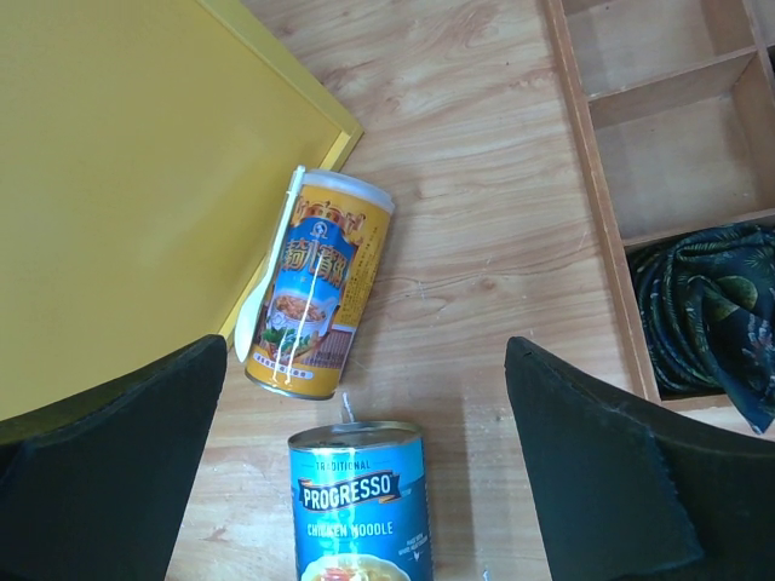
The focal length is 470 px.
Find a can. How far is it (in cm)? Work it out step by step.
Location: (359, 490)
Edges: (294, 507), (426, 499)
Size in the image = √((426 − 294)² + (507 − 499)²) = 132 px
Actual size ≈ 7.7 cm
Distance from the camera = focal length × actual size / size in the image = 470 × 7.7 / 132 = 27.4 cm
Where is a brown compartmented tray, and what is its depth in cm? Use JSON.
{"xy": [669, 79], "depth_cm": 24.9}
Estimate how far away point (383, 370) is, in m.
0.34
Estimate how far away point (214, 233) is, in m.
0.31
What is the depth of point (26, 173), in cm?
19.6
